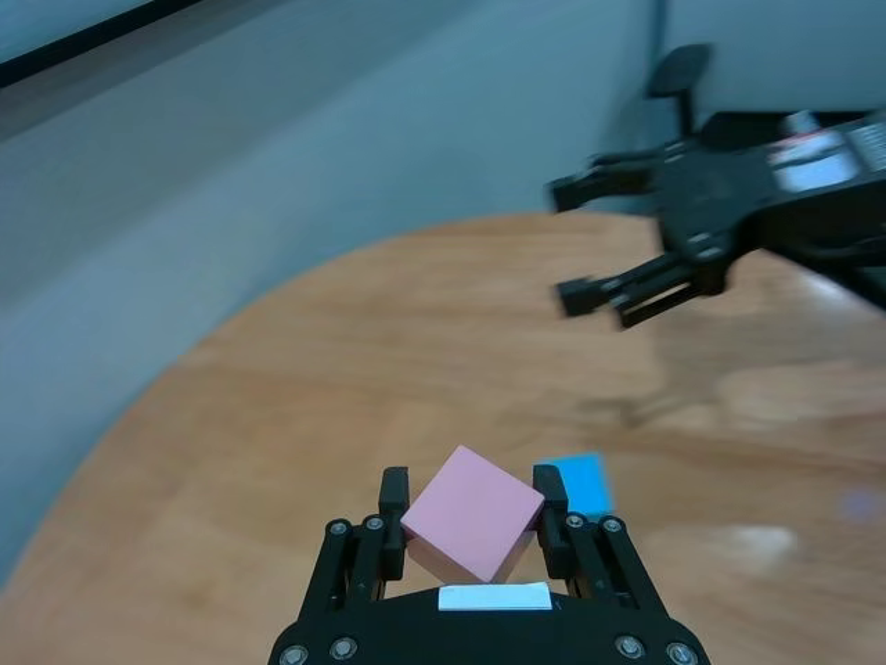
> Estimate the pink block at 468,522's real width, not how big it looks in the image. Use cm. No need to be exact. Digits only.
3
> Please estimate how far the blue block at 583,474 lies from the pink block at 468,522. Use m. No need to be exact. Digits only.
0.11
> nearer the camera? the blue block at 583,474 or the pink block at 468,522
pink block
